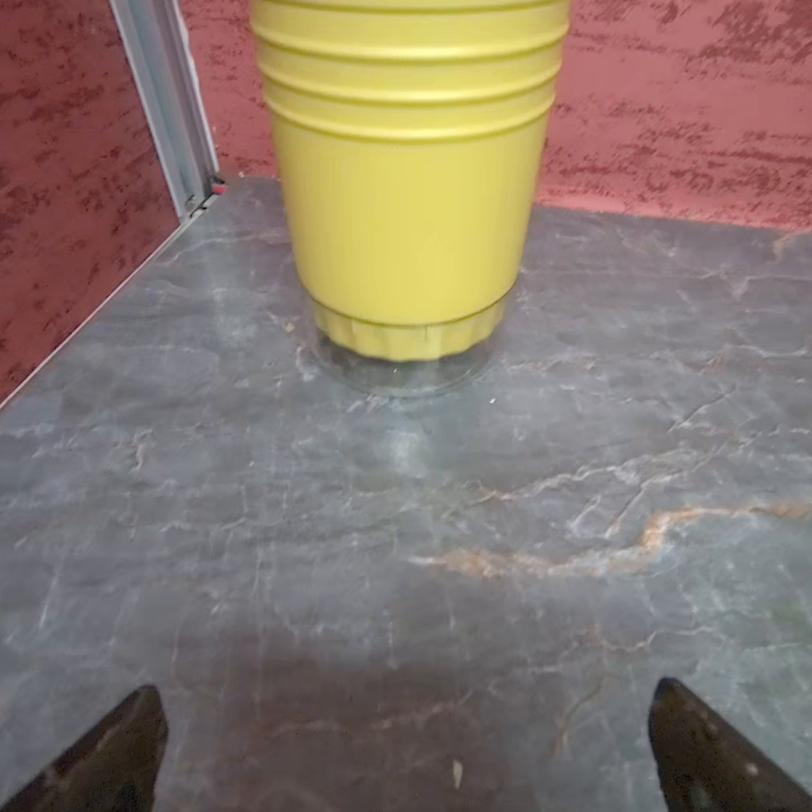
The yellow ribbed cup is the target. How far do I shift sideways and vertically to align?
0.1 cm to the right, then 8.6 cm up.
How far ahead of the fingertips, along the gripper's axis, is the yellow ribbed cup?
12.1 cm.
